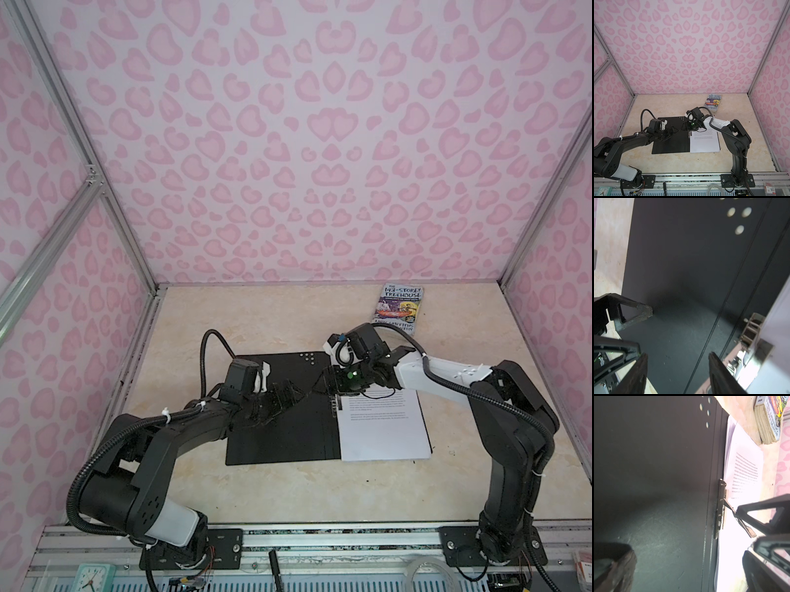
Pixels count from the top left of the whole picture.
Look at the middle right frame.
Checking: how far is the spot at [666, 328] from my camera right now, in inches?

7.0

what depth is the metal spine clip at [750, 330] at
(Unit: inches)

4.5

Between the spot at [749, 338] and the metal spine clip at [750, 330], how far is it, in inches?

0.3

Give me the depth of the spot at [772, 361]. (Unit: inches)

4.2

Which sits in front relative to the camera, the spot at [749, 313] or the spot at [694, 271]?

spot at [749, 313]

